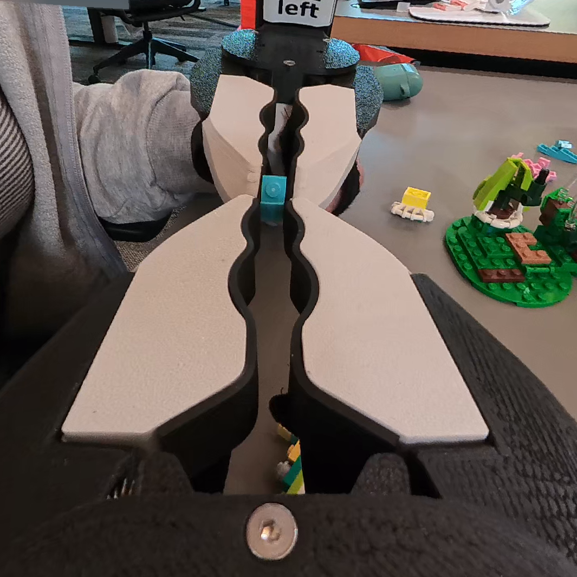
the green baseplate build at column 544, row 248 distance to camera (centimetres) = 26.9
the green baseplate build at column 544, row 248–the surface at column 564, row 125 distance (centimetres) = 22.2
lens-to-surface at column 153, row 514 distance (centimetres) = 5.5
